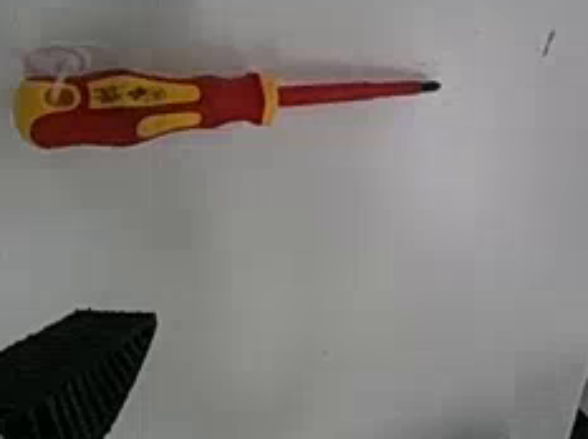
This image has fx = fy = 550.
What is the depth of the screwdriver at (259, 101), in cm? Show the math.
Actual size: about 16.9 cm
Endpoints: (15, 111), (391, 97)
Size in pixels = sqrt((391 - 15)^2 + (111 - 97)^2) = 376 px
Depth = focal length * actual size / size in pixels = 550 * 16.9 / 376 = 24.7 cm
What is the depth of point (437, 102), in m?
0.32
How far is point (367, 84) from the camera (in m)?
0.28
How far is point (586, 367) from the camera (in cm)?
57.1
